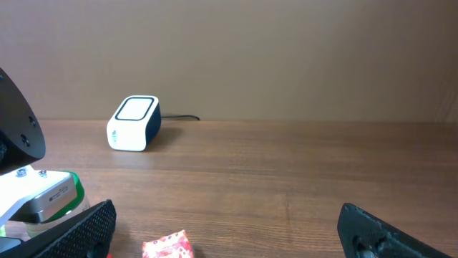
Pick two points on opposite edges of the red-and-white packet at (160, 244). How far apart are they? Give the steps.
Actual size ≈ 5.3 cm
Edge pixels: (143, 244), (189, 244)
Size in the image = 189 - 143 = 46 px
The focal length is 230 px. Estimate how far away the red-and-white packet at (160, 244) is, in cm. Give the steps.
Depth = focal length * actual size / size in the image = 230 * 5.3 / 46 = 26.5 cm
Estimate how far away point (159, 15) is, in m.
0.530
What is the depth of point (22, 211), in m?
0.228
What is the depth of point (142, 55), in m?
0.575
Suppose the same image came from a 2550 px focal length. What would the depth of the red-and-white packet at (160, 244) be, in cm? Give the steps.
Depth = focal length * actual size / size in the image = 2550 * 5.3 / 46 = 293.8 cm
